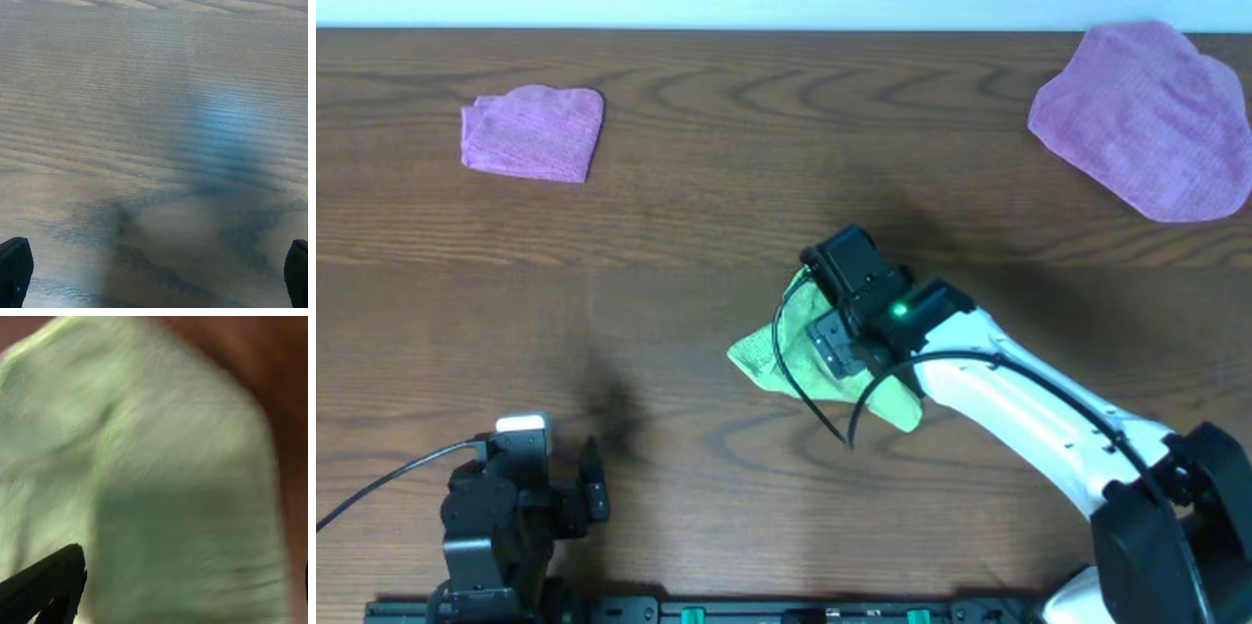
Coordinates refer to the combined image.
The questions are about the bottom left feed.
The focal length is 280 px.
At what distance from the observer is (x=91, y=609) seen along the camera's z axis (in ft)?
0.527

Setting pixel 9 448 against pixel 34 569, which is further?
pixel 9 448

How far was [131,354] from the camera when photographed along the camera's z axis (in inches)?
5.90

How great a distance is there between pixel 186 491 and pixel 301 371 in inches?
4.24

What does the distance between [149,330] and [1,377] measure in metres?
0.078

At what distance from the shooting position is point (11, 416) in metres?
0.149

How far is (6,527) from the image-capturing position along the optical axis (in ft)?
0.504

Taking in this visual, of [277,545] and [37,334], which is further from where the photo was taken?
[277,545]

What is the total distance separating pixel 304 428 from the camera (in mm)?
169

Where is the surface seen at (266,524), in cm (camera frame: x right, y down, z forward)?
(7.3, 3.6, 17.2)

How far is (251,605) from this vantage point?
17.4cm

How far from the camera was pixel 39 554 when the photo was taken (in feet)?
0.514

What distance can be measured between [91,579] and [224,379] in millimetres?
136

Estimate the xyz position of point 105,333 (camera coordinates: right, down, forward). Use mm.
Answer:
(-24, -71, 148)

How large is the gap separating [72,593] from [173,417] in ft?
0.305

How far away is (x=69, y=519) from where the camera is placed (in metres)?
0.149
